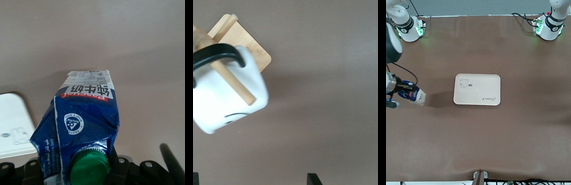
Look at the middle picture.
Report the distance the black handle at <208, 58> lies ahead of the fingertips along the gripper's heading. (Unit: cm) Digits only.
1.6
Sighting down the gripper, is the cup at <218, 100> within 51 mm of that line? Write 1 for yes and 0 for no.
0
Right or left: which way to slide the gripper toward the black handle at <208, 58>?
left
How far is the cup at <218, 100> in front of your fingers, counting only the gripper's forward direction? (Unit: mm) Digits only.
46
